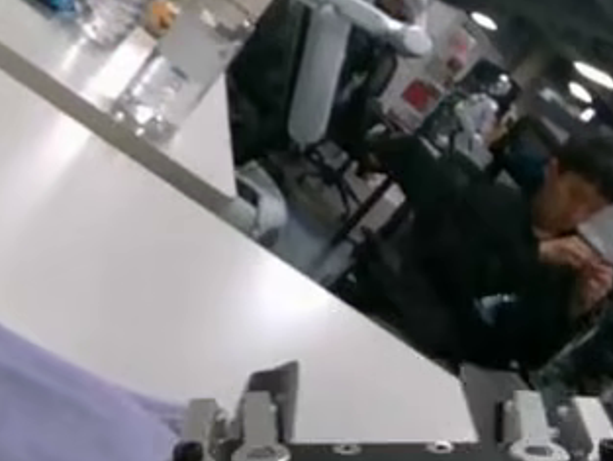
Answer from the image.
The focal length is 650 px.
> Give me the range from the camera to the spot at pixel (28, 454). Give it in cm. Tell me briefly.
28.3 centimetres, roughly.
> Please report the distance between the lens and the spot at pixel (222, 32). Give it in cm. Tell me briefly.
It's 64.0 centimetres away.
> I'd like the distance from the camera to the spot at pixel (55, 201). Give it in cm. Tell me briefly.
Around 44.9 centimetres.
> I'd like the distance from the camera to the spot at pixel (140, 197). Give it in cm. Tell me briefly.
Maybe 53.7 centimetres.
